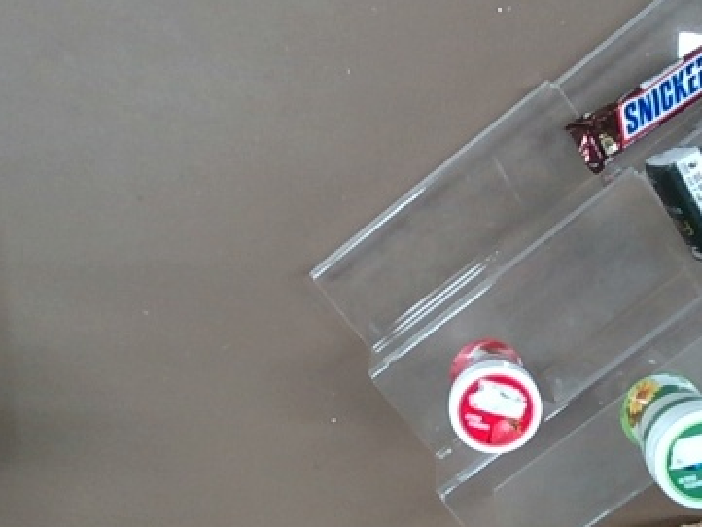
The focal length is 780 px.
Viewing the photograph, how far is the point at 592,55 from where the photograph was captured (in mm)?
558

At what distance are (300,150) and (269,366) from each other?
170 mm

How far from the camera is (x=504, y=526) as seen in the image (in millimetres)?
564

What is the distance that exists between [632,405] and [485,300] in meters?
0.176

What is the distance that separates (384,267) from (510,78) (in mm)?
169

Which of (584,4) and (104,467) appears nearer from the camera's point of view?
(584,4)

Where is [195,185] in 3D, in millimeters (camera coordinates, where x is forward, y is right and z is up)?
(608, -116, 58)

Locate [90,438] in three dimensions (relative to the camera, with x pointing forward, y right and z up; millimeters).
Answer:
(642, -208, -142)

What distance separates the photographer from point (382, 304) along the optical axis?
60.1cm

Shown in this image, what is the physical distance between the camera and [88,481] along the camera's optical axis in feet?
2.125

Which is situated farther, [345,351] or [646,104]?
[345,351]

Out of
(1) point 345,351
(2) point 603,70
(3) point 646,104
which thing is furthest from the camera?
(1) point 345,351

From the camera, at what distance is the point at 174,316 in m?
0.621

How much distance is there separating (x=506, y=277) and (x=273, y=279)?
7.10 inches

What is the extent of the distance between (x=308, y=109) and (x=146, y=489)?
1.088 ft

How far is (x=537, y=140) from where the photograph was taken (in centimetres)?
57.3

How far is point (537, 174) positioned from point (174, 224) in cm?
27.9

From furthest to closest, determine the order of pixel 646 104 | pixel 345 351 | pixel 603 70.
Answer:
pixel 345 351, pixel 603 70, pixel 646 104

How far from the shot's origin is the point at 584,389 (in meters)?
0.571

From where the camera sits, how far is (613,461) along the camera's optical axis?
519 millimetres

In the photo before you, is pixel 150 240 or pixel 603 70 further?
pixel 150 240

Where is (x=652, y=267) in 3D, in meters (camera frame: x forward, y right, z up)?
(0.581, 0.234, -0.002)

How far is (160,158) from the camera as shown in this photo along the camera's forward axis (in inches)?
23.95
